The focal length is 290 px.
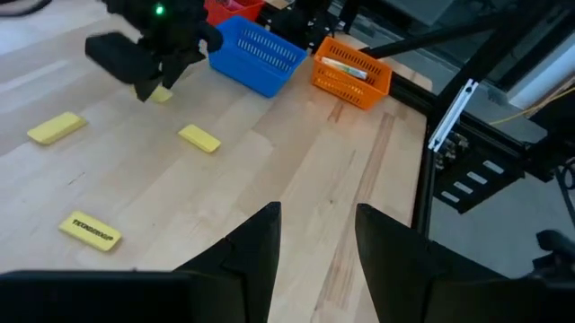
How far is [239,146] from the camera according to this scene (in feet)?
1.410

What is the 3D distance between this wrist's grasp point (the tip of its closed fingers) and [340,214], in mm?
313

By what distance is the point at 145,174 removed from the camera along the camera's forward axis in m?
0.356

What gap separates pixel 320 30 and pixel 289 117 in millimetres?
275

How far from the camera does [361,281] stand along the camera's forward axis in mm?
361

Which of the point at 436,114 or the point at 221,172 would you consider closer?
the point at 221,172

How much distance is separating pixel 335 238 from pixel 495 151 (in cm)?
48.1

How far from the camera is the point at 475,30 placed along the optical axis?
20.35 inches

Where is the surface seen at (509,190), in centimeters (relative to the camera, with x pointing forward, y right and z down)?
(209.1, 159.5, 19.0)

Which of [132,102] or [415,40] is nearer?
[132,102]

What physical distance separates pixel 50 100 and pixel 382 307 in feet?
1.528

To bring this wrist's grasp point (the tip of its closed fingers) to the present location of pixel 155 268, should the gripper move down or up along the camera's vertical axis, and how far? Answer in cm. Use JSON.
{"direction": "down", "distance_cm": 8.8}

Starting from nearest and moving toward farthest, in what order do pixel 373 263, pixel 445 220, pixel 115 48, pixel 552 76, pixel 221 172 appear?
pixel 373 263 < pixel 115 48 < pixel 221 172 < pixel 445 220 < pixel 552 76

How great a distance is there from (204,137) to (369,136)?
301 mm

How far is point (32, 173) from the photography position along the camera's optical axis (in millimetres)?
314

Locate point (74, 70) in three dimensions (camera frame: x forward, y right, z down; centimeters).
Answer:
(41.8, -31.4, -13.7)

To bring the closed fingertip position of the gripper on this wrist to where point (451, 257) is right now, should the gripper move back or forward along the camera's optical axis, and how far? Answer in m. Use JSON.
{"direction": "back", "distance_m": 0.044}

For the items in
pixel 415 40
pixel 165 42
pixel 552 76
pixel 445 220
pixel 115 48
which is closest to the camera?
pixel 115 48

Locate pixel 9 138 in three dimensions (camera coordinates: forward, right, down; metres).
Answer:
(0.329, -0.321, -0.030)

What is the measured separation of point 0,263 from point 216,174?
0.219m

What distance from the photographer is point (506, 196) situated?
6.686ft

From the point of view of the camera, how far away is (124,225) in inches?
12.25

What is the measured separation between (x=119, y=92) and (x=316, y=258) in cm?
36.3

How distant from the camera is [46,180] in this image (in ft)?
1.029

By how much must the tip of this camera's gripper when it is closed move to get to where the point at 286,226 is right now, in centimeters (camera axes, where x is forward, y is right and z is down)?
(26.4, -1.6, 6.0)

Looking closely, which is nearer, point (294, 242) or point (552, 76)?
point (294, 242)

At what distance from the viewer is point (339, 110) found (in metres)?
0.562
